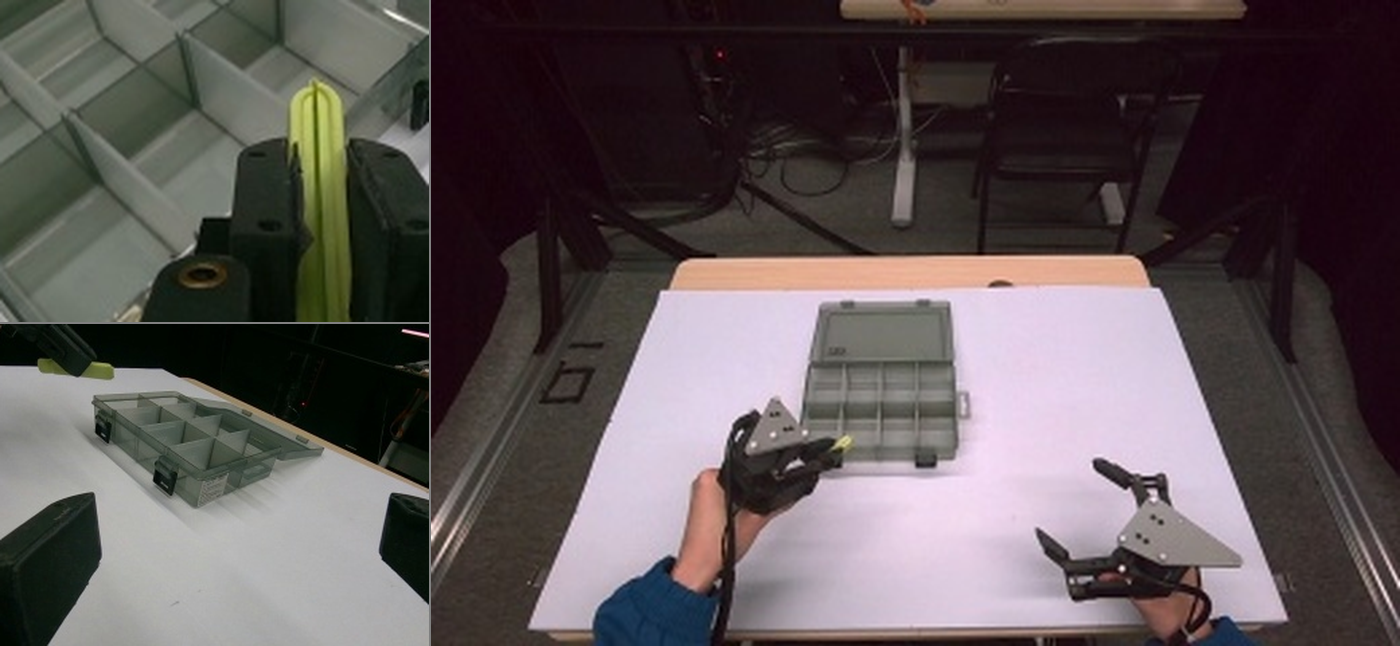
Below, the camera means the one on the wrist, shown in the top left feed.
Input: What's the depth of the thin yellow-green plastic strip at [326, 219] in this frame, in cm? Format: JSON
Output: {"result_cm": 9.2}
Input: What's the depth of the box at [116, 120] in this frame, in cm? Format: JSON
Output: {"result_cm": 20.3}
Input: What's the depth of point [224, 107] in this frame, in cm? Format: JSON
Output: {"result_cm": 21.2}
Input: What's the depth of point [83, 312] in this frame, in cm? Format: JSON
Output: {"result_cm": 19.0}
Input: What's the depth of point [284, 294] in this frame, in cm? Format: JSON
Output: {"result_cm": 7.6}
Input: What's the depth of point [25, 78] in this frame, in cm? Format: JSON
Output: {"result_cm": 20.0}
